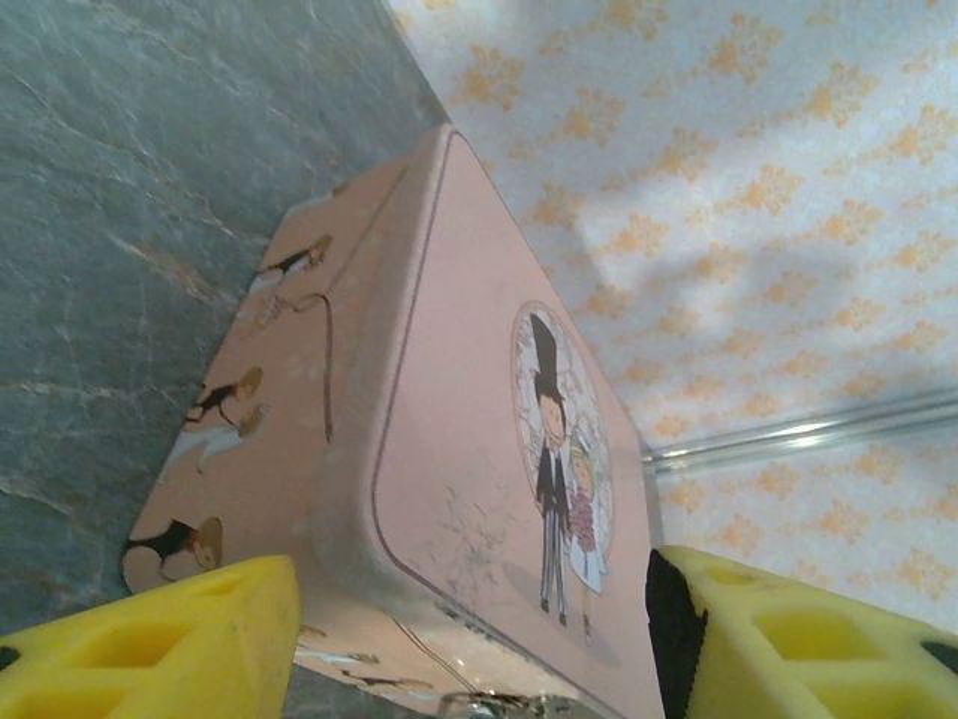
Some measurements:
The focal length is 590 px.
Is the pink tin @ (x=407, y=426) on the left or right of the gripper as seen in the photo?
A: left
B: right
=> A
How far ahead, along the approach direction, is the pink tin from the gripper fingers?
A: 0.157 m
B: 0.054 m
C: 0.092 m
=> B
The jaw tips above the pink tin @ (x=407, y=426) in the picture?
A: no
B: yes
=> A
